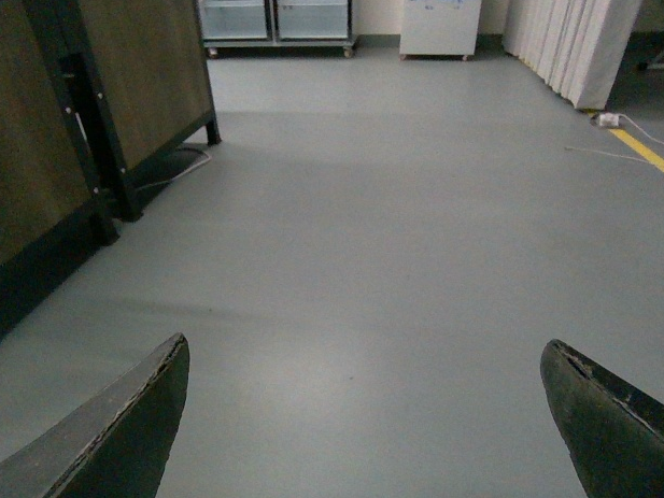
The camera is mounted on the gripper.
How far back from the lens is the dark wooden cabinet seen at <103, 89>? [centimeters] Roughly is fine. Roughly 110 cm.
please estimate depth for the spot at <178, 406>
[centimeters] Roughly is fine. Somewhere near 9 cm.
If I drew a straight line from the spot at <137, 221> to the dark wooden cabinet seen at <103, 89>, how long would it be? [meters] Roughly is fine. Best guess: 0.36 m.
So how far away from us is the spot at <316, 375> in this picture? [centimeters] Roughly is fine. About 75 cm from the camera.
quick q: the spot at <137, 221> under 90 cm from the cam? no
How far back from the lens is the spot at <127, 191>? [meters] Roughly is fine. 1.22 m, roughly.
